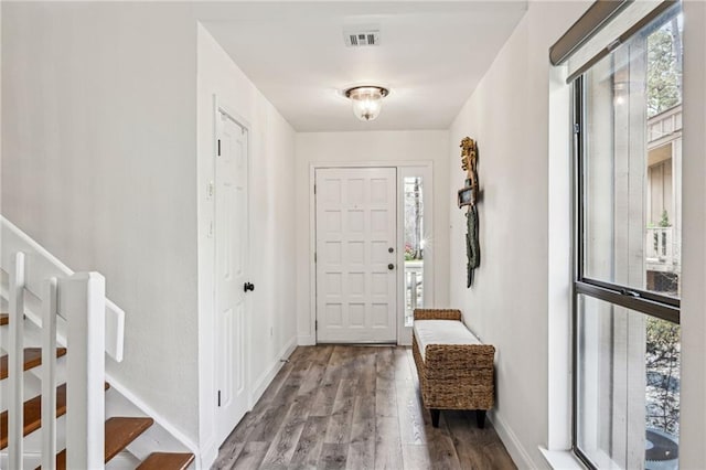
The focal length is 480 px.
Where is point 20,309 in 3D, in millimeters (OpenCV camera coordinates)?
(-1008, 226, 1446)

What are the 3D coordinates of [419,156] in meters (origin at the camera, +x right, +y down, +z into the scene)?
(0.73, -0.87, 5.24)

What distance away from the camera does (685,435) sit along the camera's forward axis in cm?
121

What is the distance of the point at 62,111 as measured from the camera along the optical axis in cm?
254

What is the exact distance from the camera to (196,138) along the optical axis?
248 cm

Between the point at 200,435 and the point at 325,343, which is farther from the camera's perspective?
the point at 325,343

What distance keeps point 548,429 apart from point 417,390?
173 centimetres

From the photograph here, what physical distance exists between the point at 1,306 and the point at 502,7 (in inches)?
117

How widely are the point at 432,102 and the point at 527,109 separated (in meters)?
1.78

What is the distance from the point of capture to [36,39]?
100 inches

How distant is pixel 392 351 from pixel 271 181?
2.21 metres

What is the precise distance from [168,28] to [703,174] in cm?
243

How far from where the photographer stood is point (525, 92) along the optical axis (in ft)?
8.02

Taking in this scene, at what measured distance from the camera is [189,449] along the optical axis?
2465 mm

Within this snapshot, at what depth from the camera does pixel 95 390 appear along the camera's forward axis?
1.41 m

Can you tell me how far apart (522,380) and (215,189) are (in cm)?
197

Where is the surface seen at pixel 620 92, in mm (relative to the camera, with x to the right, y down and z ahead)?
(961, -513, 1716)

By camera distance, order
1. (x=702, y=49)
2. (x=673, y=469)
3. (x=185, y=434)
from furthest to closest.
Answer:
1. (x=185, y=434)
2. (x=673, y=469)
3. (x=702, y=49)

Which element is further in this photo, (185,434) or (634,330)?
(185,434)

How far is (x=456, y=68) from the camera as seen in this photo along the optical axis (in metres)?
3.25

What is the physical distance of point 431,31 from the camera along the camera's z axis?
8.65ft

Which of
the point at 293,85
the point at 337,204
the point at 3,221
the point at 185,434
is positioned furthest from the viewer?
the point at 337,204

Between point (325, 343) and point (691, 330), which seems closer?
point (691, 330)
